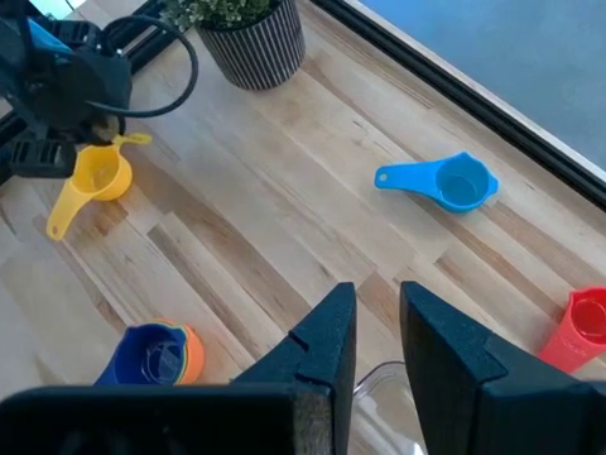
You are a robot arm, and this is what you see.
Guess how far the spot at x=383, y=29 is from the lens.
approx. 22.7in
Tell me if the spot at x=559, y=71 is beyond 24in from the camera. (Y/N)
Y
I need the actual distance from the spot at x=557, y=97 to the spot at x=383, y=29, not the on-screen one.
approx. 45.7in
Tell me how far into the scene the spot at x=224, y=109 sits, measured from the camera.
approx. 23.5in
what depth is the spot at x=535, y=72 at
approx. 56.6in
